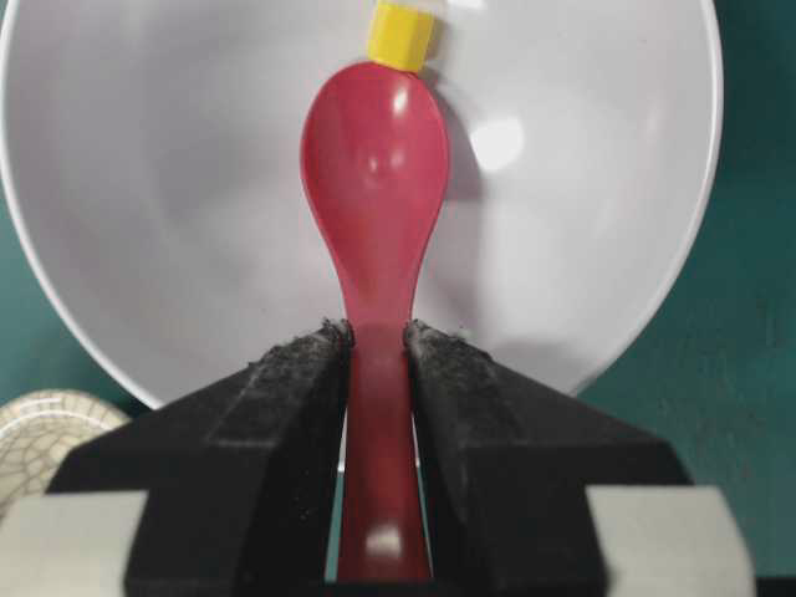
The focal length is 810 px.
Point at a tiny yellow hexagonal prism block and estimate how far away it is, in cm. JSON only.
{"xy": [401, 32], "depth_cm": 20.1}
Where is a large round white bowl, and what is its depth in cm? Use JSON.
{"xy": [151, 187], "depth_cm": 21.1}
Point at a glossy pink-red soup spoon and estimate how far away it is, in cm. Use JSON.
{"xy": [374, 187], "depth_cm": 19.4}
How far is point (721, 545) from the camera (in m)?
0.07
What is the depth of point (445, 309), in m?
0.21
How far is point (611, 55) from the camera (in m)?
0.19
